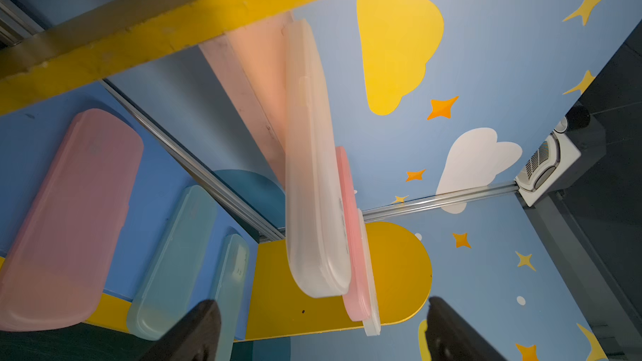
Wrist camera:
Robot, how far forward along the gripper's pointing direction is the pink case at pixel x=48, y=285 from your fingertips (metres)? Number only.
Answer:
0.081
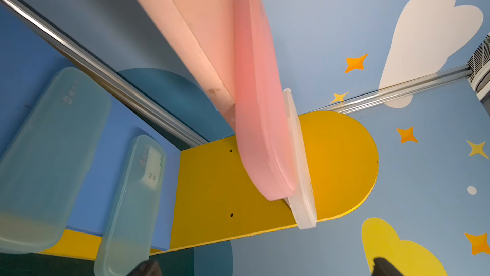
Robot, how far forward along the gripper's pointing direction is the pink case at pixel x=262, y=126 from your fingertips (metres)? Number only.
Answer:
0.053
